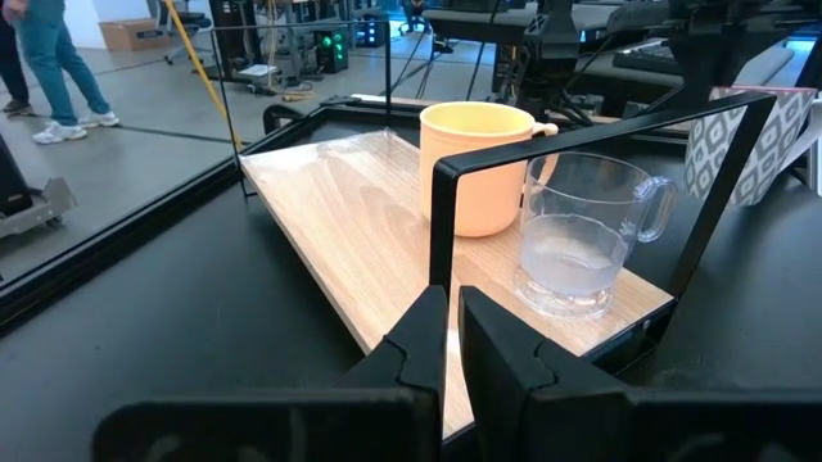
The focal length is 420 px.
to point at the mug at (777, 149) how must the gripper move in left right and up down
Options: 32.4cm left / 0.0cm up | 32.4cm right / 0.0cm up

32.4cm right / 0.0cm up

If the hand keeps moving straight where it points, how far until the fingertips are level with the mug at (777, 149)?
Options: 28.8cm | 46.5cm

28.8cm

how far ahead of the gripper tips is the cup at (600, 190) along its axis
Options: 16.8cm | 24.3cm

16.8cm

